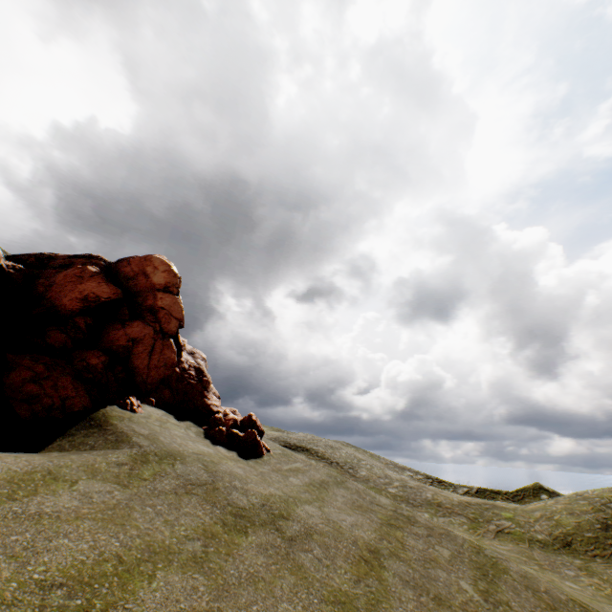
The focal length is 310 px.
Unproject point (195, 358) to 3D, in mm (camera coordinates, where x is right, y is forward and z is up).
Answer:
(-7179, 19891, -3388)

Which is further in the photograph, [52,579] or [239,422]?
[239,422]

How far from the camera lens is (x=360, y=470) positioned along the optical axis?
108ft

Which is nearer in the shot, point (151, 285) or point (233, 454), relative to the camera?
point (233, 454)

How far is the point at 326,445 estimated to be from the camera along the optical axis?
1547 inches

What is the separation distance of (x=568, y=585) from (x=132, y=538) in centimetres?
2268

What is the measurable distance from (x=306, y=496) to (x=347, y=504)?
6.42 ft

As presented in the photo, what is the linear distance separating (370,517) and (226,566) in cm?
723

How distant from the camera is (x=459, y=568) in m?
10.3

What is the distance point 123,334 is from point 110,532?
1044 centimetres

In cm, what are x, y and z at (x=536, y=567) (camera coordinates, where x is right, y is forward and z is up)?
(1401, 1856, -1587)

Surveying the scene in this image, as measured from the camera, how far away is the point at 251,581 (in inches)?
259

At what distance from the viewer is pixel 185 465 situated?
10.0 m

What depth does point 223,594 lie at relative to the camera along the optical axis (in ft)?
19.5

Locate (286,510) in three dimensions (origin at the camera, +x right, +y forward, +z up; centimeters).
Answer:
(-64, 998, -666)

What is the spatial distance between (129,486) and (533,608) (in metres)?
12.5

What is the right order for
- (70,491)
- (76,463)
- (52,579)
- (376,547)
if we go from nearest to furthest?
(52,579) → (70,491) → (76,463) → (376,547)

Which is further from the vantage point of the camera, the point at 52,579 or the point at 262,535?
the point at 262,535

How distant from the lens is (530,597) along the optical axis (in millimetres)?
9852

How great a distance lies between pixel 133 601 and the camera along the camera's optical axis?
497cm

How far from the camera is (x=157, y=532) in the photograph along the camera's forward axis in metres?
6.81

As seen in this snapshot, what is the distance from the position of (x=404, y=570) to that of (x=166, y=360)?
45.2 feet

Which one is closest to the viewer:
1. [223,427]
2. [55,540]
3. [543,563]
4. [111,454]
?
[55,540]
